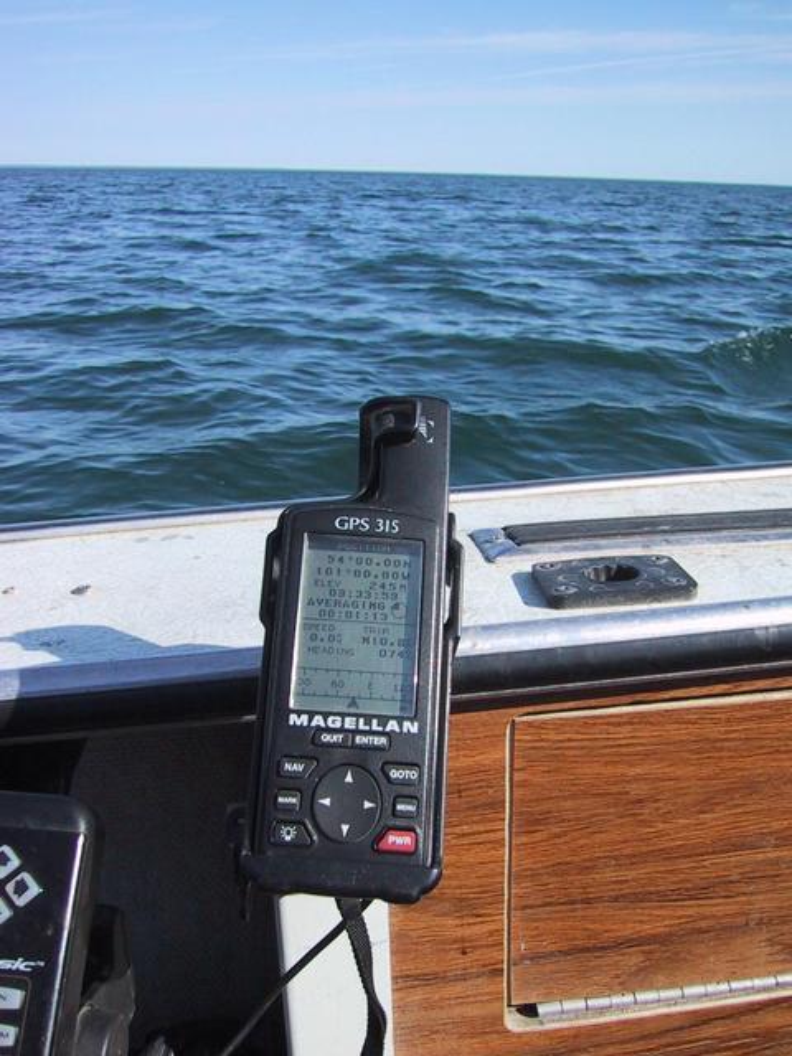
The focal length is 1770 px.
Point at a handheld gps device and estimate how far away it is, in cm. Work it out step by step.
Position in the image: (360, 674)
Edges: (330, 891), (395, 401)
Span in pixels = sqrt((395 - 330)**2 + (891 - 401)**2) = 494 px
True span ~ 15.6 cm
Distance = focal length * true span / span in pixels = 1770 * 15.6 / 494 = 55.9 cm
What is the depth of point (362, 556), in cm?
56.2
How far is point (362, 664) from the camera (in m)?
0.56
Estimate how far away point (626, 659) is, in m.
0.64
